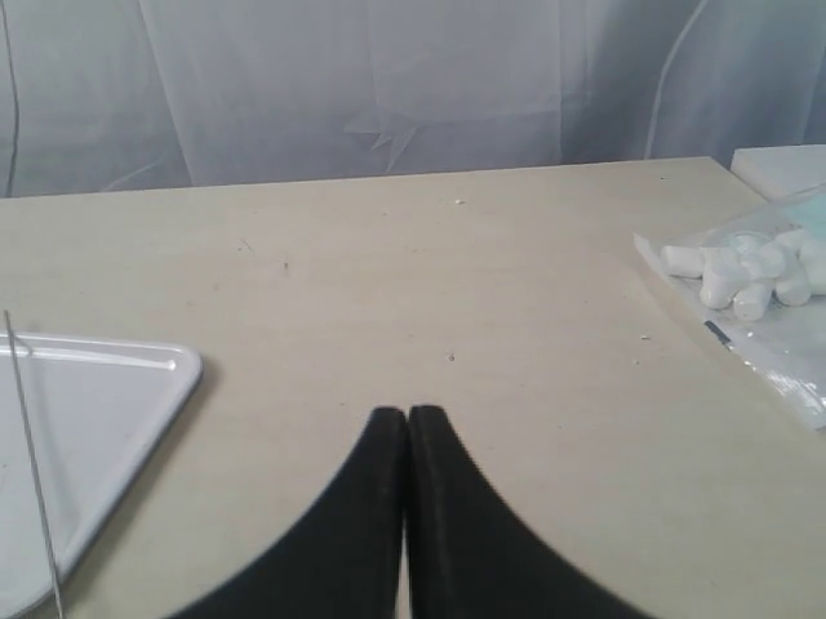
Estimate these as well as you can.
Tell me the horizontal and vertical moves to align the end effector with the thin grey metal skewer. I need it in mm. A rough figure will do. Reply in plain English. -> To face the thin grey metal skewer head-on, the hand should translate 155mm to the left and 158mm down.
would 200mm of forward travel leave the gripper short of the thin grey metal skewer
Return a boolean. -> false
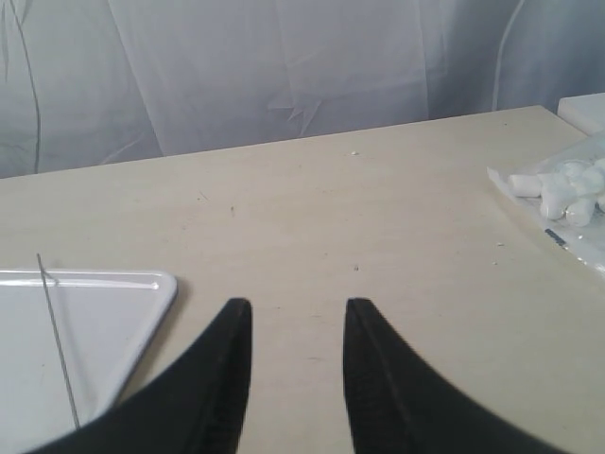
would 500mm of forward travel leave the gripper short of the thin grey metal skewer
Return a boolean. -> false
